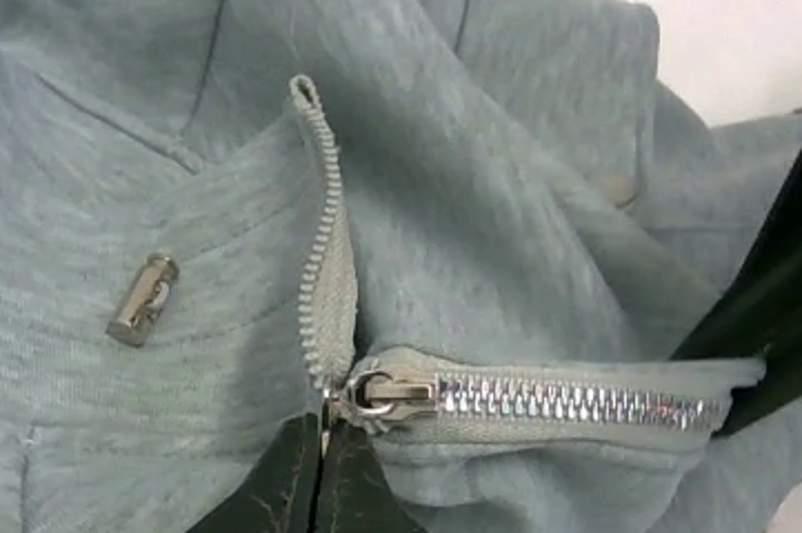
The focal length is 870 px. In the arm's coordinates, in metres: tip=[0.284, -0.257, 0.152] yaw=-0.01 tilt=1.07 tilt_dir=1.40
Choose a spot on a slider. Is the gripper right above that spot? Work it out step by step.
Slider: at (381, 396)
Where the gripper would land: (226, 468)
Error right in the picture ≈ 0.011 m
Error up in the picture ≈ 0.009 m
Picture right, in the arm's axes = (cos(yaw), sin(yaw)) = (cos(-0.01), sin(-0.01)) = (1.000, -0.010)
Picture up, in the arm's axes = (-sin(yaw), cos(yaw)) = (0.010, 1.000)
Move = error right · picture right + error up · picture up = 0.011 · (1.000, -0.010) + 0.009 · (0.010, 1.000) = (0.011, 0.009) m
Target = tip + move = (0.284, -0.257) + (0.011, 0.009) = (0.295, -0.248) m
Distance to move = √(0.011² + 0.009²) = 0.014 m
Lined up (within 0.02 m)? 0.014 < 0.02, so yes
